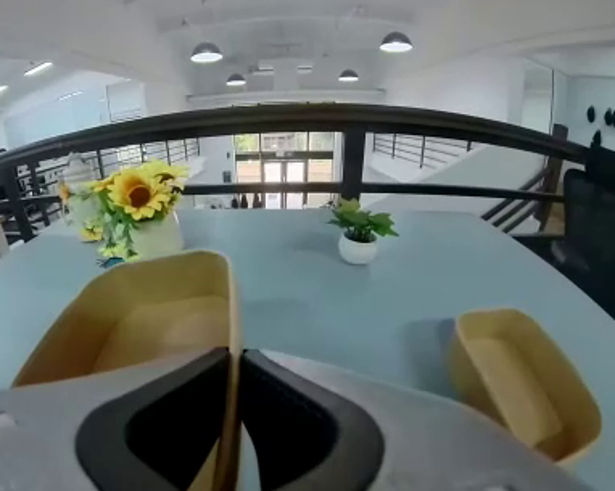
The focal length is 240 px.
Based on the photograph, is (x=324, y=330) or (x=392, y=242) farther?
(x=392, y=242)

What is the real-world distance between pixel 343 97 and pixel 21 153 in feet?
21.881

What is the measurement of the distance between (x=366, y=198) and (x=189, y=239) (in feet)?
1.917

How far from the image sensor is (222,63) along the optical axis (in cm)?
469.8

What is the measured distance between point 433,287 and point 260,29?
5.696 meters

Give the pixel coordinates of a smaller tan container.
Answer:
[522, 382]

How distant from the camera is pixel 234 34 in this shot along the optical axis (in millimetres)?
3876

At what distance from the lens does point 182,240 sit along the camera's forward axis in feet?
1.317

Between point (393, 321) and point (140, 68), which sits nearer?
point (393, 321)

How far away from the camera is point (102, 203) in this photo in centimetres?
28.3

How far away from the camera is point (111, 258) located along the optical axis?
0.865 feet

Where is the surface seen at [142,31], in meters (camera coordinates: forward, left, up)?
(2.847, 2.740, 4.006)

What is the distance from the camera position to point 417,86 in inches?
181.99

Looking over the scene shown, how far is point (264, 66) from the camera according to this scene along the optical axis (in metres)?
4.967

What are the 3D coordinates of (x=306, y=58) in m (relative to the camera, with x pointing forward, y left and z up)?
(4.904, -0.211, 4.291)

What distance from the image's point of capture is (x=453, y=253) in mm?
464

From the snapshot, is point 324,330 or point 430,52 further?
point 430,52

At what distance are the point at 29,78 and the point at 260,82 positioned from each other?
5.338 meters
